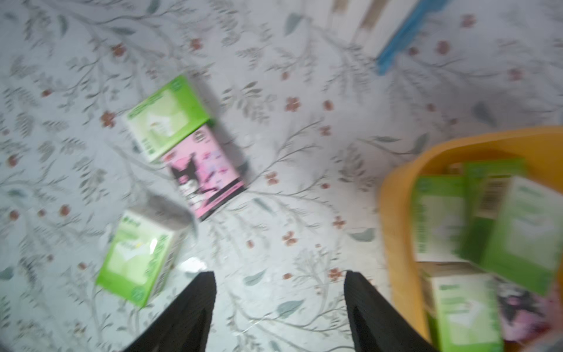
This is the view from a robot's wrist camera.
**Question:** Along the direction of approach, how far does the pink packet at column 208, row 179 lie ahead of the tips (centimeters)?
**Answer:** 10.3 centimeters.

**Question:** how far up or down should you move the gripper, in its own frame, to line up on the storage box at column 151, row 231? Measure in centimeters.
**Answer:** 4.2 centimeters down.

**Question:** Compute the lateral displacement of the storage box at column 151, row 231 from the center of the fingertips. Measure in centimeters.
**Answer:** 12.2 centimeters left.

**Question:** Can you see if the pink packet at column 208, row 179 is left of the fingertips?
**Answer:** Yes.

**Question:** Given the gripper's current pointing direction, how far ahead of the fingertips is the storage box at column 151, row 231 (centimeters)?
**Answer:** 8.1 centimeters.

